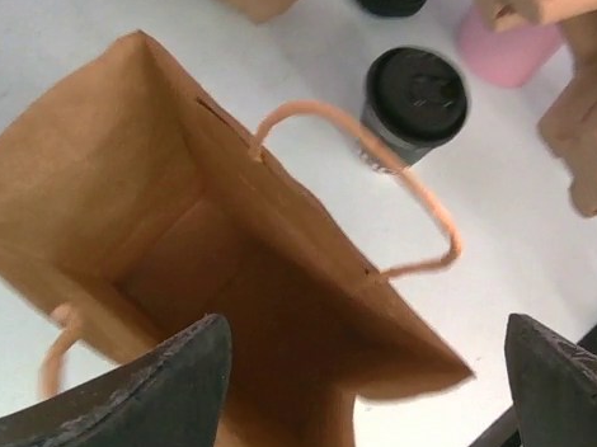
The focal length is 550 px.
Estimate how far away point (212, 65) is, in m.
0.53
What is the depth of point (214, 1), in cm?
54.7
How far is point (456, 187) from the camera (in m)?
0.57
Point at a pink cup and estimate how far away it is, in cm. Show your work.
Pixel: (511, 55)
Edge pixels: (457, 40), (546, 60)
Span in the image = √((546 − 457)² + (60 − 40)²) = 91 px
True span ≈ 9.8 cm
Depth = focal length × true span ÷ span in the image = 550 × 9.8 ÷ 91 = 59.2 cm
